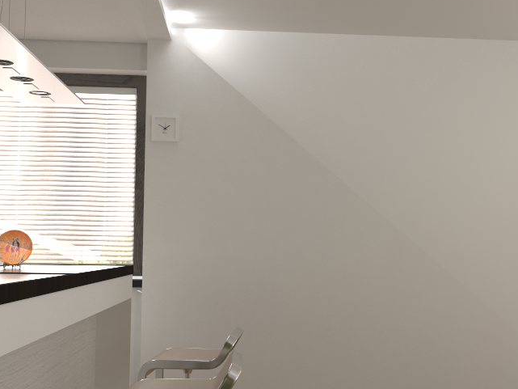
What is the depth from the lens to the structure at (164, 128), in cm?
488.4
